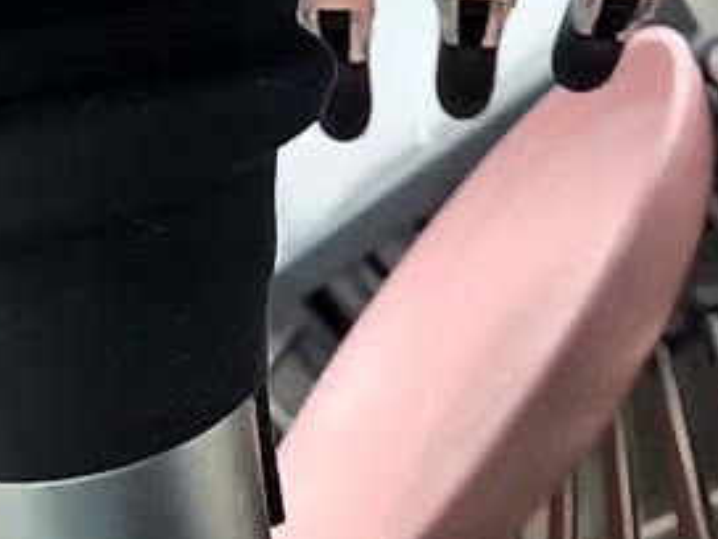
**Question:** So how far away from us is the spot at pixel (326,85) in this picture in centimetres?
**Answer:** 6.2 cm

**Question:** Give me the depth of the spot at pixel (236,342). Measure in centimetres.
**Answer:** 6.5 cm

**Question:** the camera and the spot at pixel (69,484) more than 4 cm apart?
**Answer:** Yes

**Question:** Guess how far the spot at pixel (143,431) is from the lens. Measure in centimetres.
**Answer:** 6.3 cm

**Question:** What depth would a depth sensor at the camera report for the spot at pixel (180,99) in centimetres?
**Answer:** 5.1 cm

